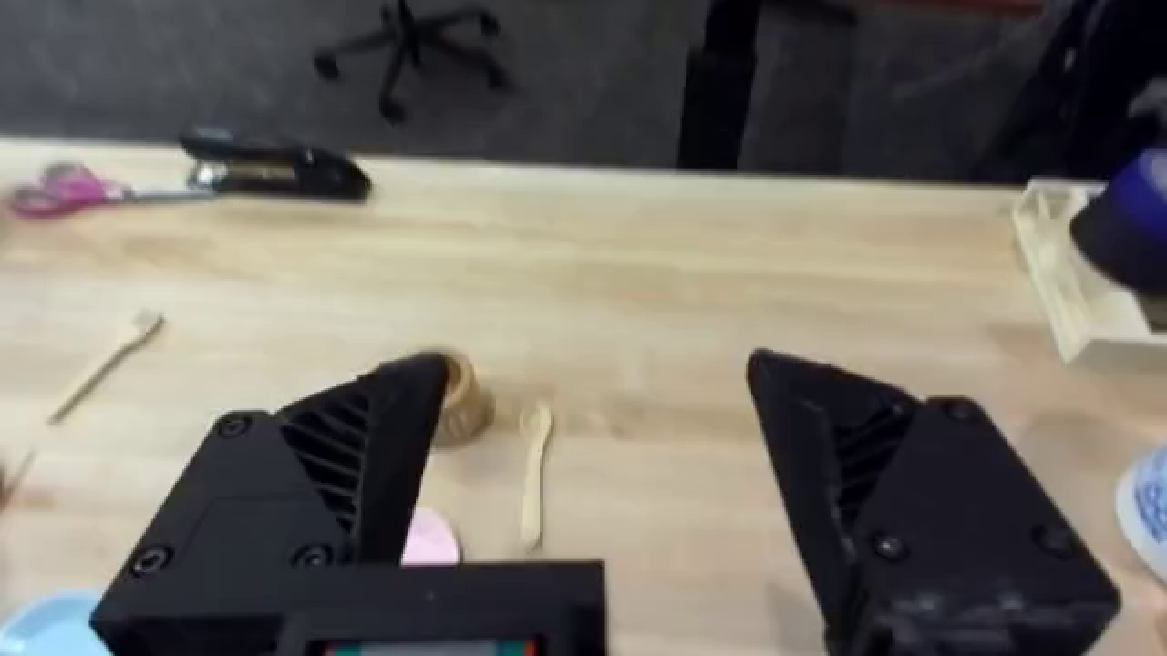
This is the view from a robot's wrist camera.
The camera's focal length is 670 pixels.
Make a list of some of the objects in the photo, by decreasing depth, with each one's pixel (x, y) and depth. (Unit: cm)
1. black office chair: [407, 35], 229.1 cm
2. pink scissors: [62, 188], 66.8 cm
3. black stapler: [227, 163], 65.3 cm
4. white tray: [1094, 321], 54.0 cm
5. wooden spoon: [537, 423], 50.5 cm
6. brown tape roll: [467, 410], 47.2 cm
7. pink plate: [431, 540], 43.8 cm

